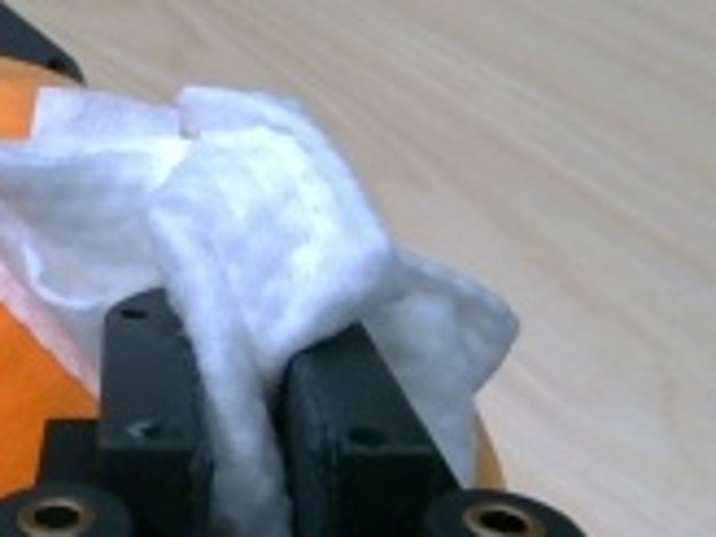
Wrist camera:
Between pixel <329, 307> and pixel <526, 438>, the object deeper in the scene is pixel <526, 438>.
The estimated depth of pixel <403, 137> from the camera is 32.0 cm.
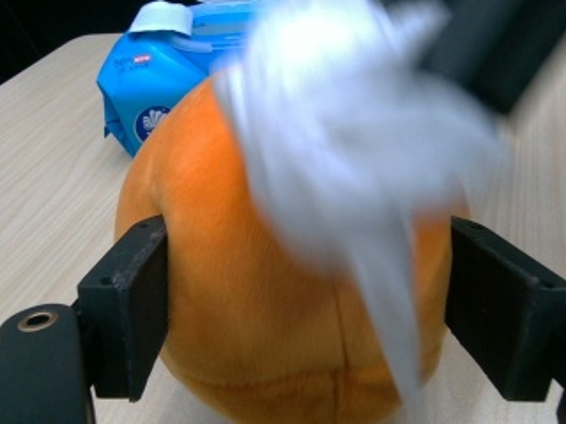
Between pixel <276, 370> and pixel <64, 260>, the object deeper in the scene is pixel <64, 260>.
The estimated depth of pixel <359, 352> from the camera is 8.0 cm.
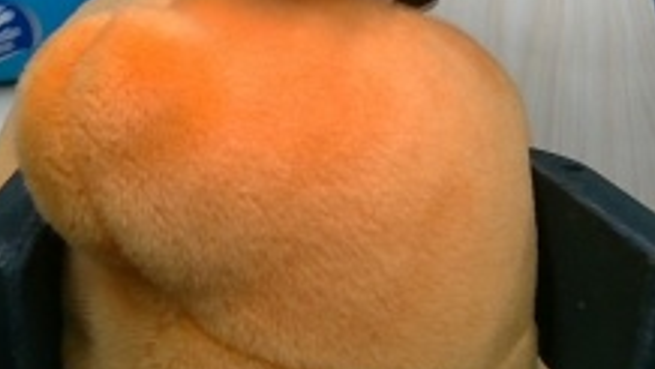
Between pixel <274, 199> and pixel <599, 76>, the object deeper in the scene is pixel <599, 76>.
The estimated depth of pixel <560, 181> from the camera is 9.0 cm.
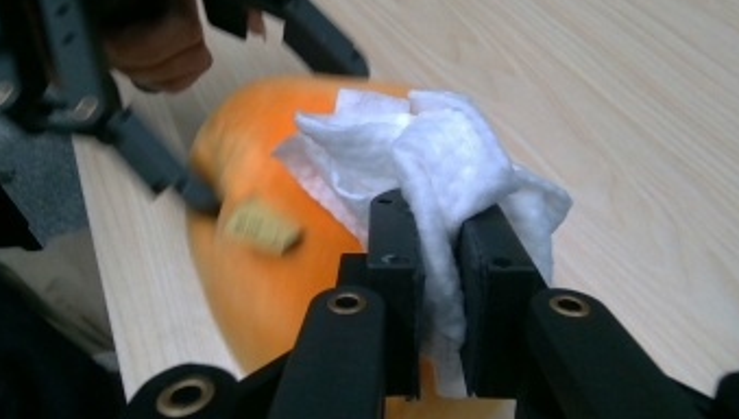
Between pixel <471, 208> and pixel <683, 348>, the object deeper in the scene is pixel <683, 348>.
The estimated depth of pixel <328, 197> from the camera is 11.2 cm.
